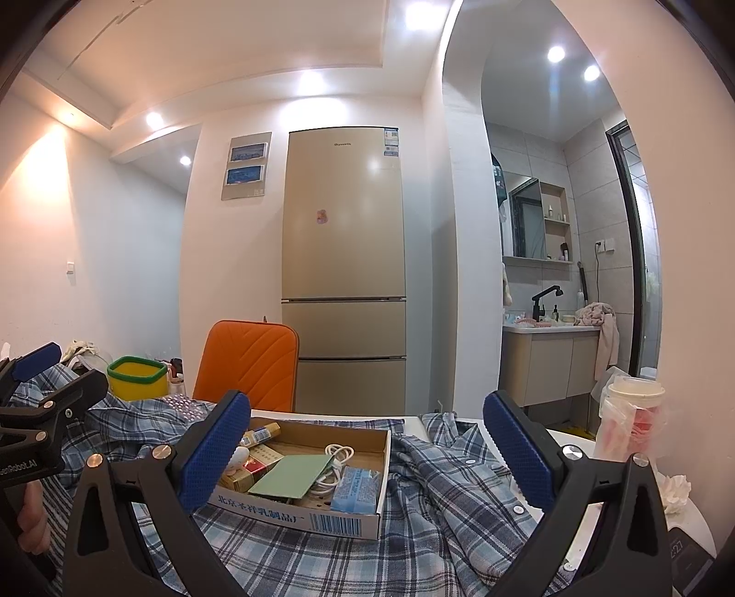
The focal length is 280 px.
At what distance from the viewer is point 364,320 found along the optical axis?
116.0 centimetres

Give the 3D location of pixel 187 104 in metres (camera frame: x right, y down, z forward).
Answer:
(-1.405, -1.607, 1.417)

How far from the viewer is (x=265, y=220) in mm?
1637

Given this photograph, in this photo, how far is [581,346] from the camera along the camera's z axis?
4.087 ft

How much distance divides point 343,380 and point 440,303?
2.278ft

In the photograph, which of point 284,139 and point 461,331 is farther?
point 284,139

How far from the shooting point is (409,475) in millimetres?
314

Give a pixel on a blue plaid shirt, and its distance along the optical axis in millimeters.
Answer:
(437, 478), 269 millimeters

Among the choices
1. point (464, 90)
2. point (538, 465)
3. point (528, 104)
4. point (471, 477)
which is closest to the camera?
point (538, 465)

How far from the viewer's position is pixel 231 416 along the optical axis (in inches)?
3.49

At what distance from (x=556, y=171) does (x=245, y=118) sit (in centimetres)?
243.7

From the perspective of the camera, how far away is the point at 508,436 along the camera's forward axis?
0.274 ft

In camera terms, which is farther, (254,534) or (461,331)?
(461,331)

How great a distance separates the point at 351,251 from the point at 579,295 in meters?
1.617

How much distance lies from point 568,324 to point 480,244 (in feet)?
3.199

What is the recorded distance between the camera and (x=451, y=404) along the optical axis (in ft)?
4.200

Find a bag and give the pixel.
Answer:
(632,420)

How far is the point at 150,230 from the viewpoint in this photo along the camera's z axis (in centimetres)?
248.7

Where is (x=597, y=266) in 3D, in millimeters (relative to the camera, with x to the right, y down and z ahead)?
(1628, -307, 1488)
